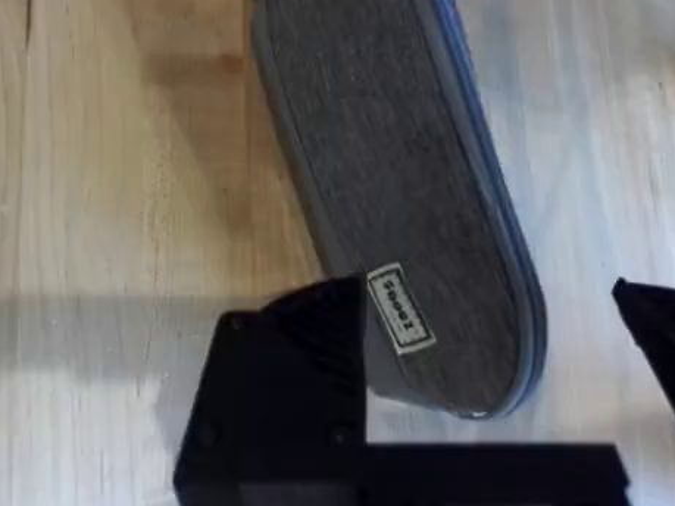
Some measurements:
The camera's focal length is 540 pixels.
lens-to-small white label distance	0.219 metres
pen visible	N
